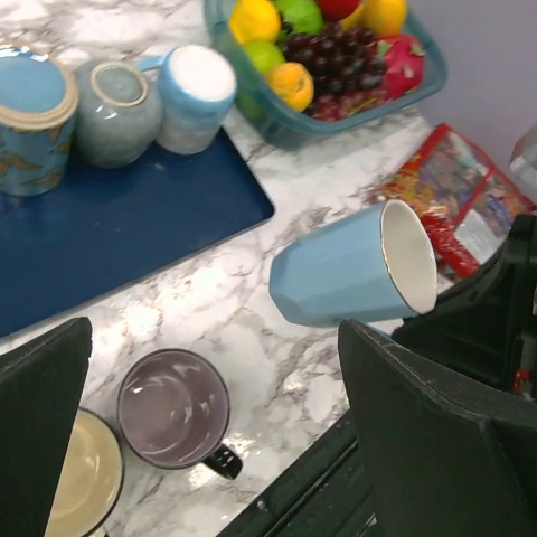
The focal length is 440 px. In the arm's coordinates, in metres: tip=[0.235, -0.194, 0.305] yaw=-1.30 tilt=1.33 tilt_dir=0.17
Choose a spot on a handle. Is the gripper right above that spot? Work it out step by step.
Handle: pixel (223, 461)
Going straight down, the gripper lands at: (121, 407)
Gap right in the picture ≈ 0.084 m
Gap up in the picture ≈ -0.036 m
Picture right, in the arm's axes = (cos(yaw), sin(yaw)) = (cos(-1.30), sin(-1.30)) = (0.267, -0.964)
Picture up, in the arm's axes = (-sin(yaw), cos(yaw)) = (0.964, 0.267)
Move = gap right * picture right + gap up * picture up = 0.084 * (0.267, -0.964) + (-0.036) * (0.964, 0.267) = (-0.012, -0.091) m
New position = tip + move = (0.235, -0.194) + (-0.012, -0.091) = (0.223, -0.285) m
Length of the move = sqrt((-0.012)^2 + (-0.091)^2) = 0.092 m
Lined up (within 0.02 m)? 0.092 >= 0.02, so no
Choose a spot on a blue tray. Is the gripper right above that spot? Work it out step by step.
Blue tray: pixel (1, 262)
Going straight down, the gripper lands at: (121, 407)
Gap right in the picture ≈ -0.110 m
Gap up in the picture ≈ 0.133 m
Picture right, in the arm's axes = (cos(yaw), sin(yaw)) = (cos(-1.30), sin(-1.30)) = (0.267, -0.964)
Picture up, in the arm's axes = (-sin(yaw), cos(yaw)) = (0.964, 0.267)
Move = gap right * picture right + gap up * picture up = -0.110 * (0.267, -0.964) + 0.133 * (0.964, 0.267) = (0.099, 0.142) m
New position = tip + move = (0.235, -0.194) + (0.099, 0.142) = (0.334, -0.052) m
Length of the move = sqrt(0.099^2 + 0.142^2) = 0.173 m
Lined up (within 0.02 m)? 0.173 >= 0.02, so no
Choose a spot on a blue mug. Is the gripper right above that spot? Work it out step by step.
Blue mug: pixel (196, 77)
Going straight down, the gripper lands at: (121, 407)
Gap right in the picture ≈ 0.040 m
Gap up in the picture ≈ 0.326 m
Picture right, in the arm's axes = (cos(yaw), sin(yaw)) = (cos(-1.30), sin(-1.30)) = (0.267, -0.964)
Picture up, in the arm's axes = (-sin(yaw), cos(yaw)) = (0.964, 0.267)
Move = gap right * picture right + gap up * picture up = 0.040 * (0.267, -0.964) + 0.326 * (0.964, 0.267) = (0.325, 0.048) m
New position = tip + move = (0.235, -0.194) + (0.325, 0.048) = (0.560, -0.146) m
Length of the move = sqrt(0.325^2 + 0.048^2) = 0.329 m
Lined up (within 0.02 m)? 0.329 >= 0.02, so no
